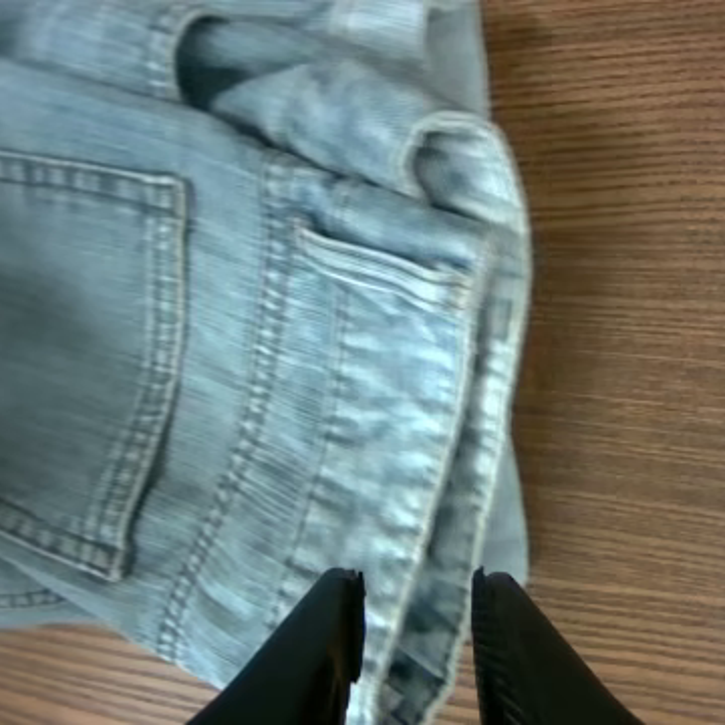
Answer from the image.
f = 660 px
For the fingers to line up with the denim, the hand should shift 101 mm left.
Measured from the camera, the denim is 242 mm away.
